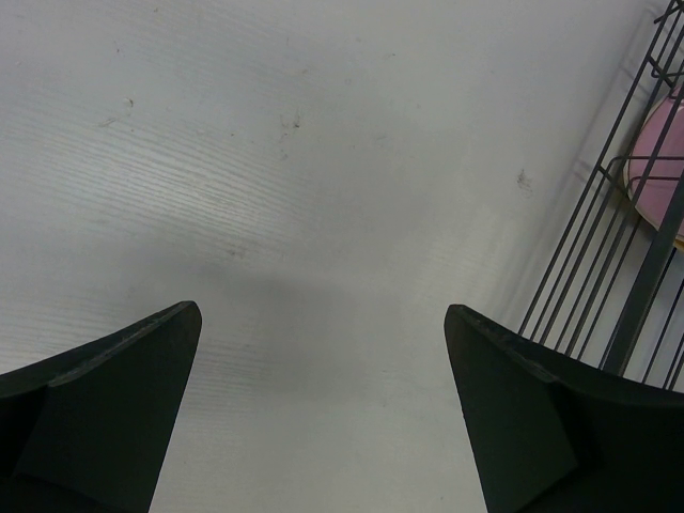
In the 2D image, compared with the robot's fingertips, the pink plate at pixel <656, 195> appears higher.
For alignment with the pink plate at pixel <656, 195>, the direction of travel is right.
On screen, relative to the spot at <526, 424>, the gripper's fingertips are higher.
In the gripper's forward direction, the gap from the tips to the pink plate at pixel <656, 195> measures 19.1 centimetres.
